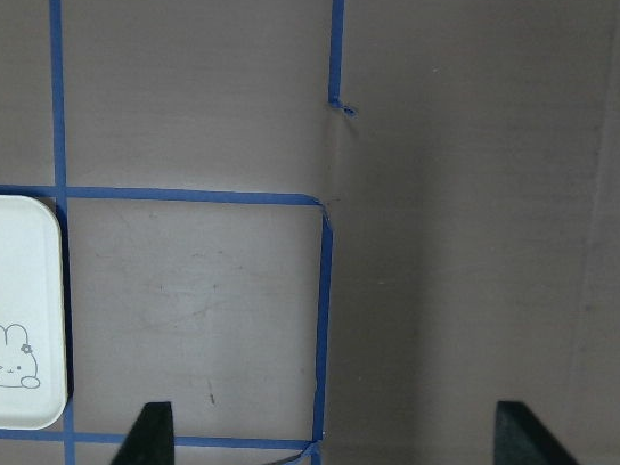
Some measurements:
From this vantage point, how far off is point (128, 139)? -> 46.0 centimetres
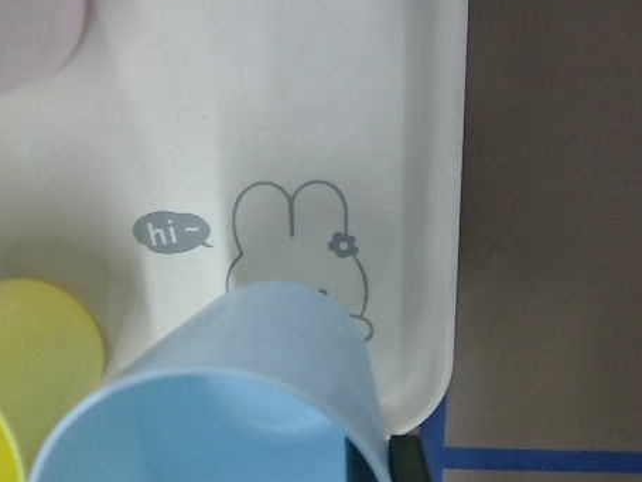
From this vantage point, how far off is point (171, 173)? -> 23.7 centimetres
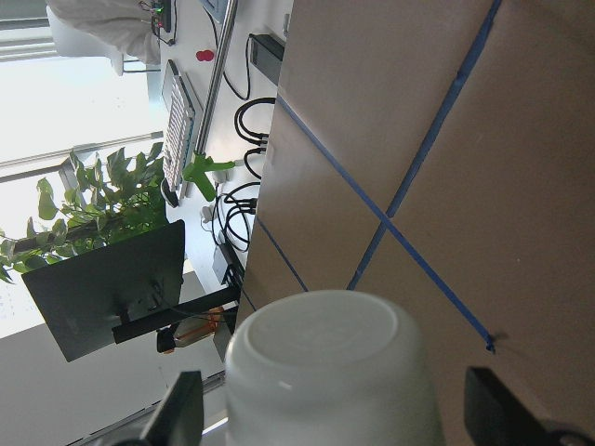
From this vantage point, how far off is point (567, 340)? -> 32.7 centimetres
